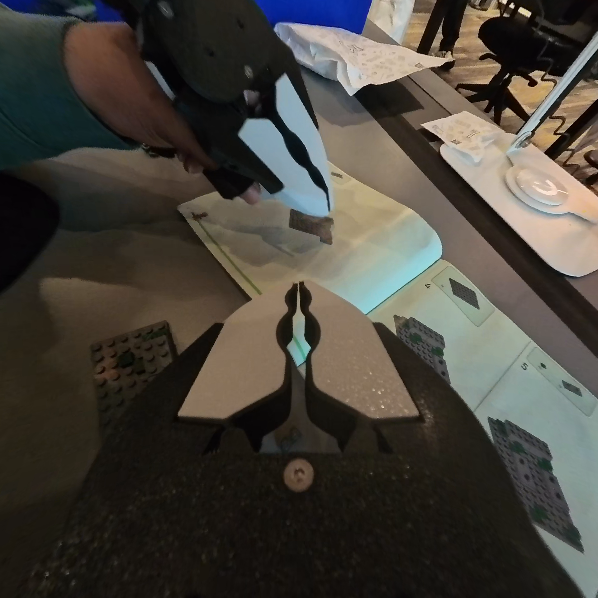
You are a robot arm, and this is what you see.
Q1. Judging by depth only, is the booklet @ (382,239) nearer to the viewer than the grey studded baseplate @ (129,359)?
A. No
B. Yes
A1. A

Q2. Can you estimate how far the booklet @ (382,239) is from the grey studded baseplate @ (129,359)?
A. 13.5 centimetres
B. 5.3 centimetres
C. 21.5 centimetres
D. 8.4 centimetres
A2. C

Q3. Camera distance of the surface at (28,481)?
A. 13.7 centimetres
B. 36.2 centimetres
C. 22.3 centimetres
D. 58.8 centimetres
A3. A

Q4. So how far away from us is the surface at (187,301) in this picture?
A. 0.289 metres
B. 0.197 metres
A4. B

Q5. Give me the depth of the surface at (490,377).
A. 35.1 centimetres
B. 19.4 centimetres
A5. B

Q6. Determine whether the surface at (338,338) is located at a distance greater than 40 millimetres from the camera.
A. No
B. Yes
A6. B

